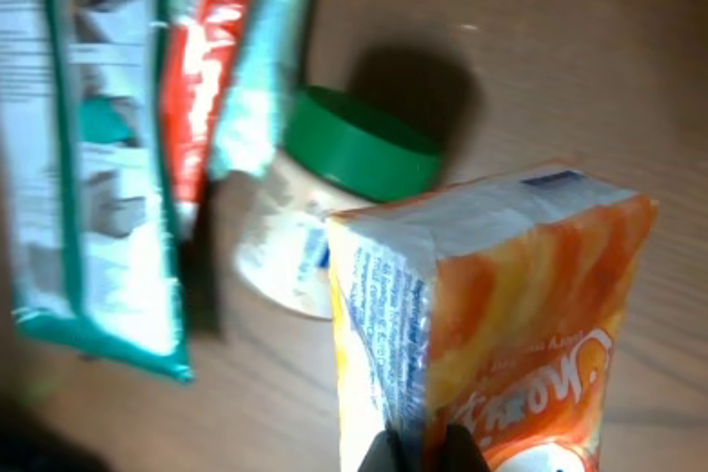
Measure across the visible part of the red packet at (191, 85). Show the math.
Real span: about 2.9 cm
Opposite edges: (164, 80), (225, 92)
Apparent span = sqrt((225 - 164)^2 + (92 - 80)^2) = 62 px
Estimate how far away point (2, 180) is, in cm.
35.2
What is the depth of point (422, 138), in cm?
25.5
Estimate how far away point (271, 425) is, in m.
0.345
